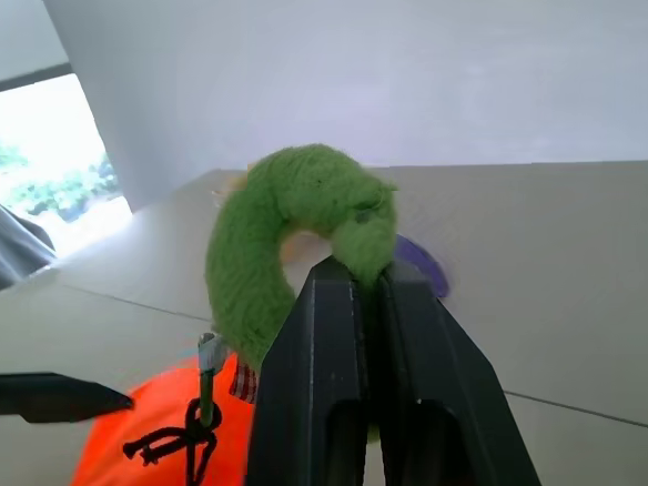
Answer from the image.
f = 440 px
Input: How far back is the point at (549, 404) relative to the point at (283, 296), as seen by the camera?
Options: 34 centimetres | 4 centimetres | 17 centimetres | 8 centimetres
Output: 17 centimetres
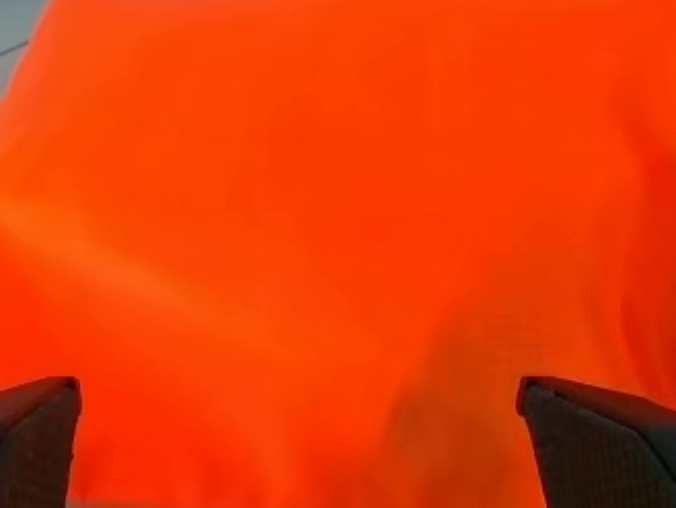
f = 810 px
Input: How far back is the point at (95, 307) relative to the point at (389, 393), as seen by the camera? A rough figure will do.
Output: 2 centimetres.
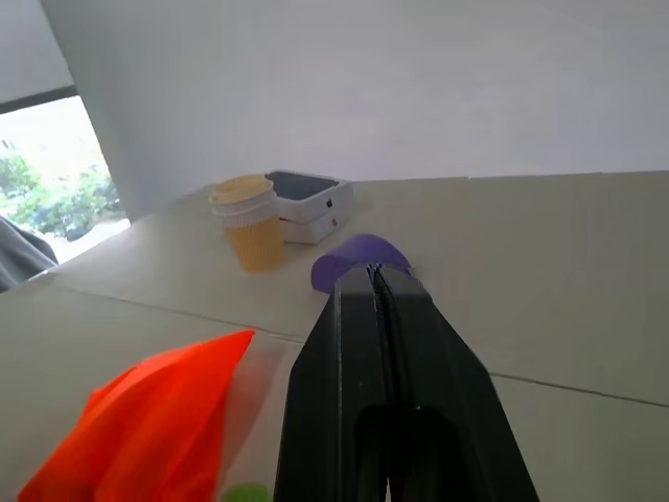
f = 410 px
Input: How far back is the point at (243, 269) relative to the point at (347, 287), as seen by the camera?
Options: 92 centimetres | 20 centimetres | 9 centimetres | 43 centimetres
Output: 43 centimetres
